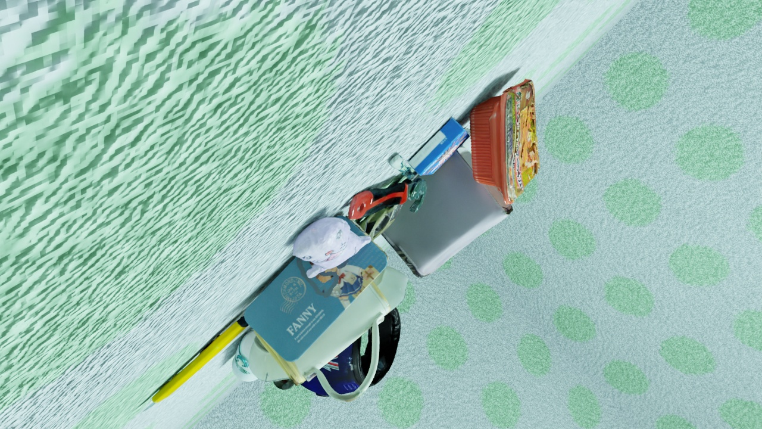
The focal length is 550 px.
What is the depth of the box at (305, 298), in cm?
65.0
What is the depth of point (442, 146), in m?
0.780
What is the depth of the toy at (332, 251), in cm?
57.3
